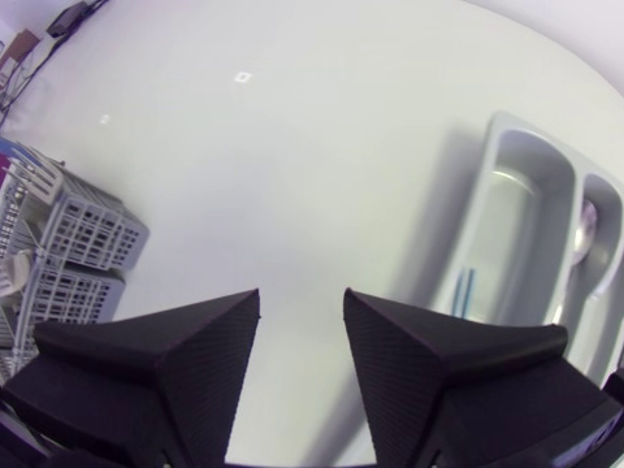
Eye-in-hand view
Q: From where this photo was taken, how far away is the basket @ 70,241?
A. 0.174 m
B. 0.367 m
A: A
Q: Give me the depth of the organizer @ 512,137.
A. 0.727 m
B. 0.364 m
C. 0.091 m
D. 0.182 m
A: D
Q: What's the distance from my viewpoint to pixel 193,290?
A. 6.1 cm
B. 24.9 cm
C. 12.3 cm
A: B
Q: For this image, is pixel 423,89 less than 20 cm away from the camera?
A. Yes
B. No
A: B
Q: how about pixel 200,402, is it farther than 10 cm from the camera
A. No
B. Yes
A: A
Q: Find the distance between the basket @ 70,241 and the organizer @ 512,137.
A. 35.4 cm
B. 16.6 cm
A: A
